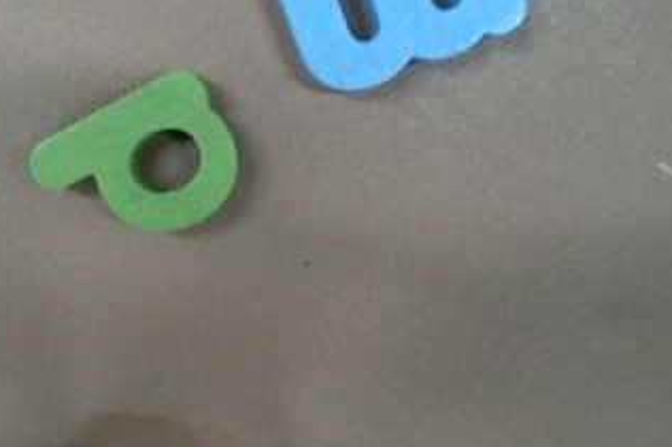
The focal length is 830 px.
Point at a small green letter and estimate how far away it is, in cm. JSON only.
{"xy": [98, 147], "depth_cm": 13.5}
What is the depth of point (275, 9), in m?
0.137
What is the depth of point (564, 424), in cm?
15.0
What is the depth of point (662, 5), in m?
0.136
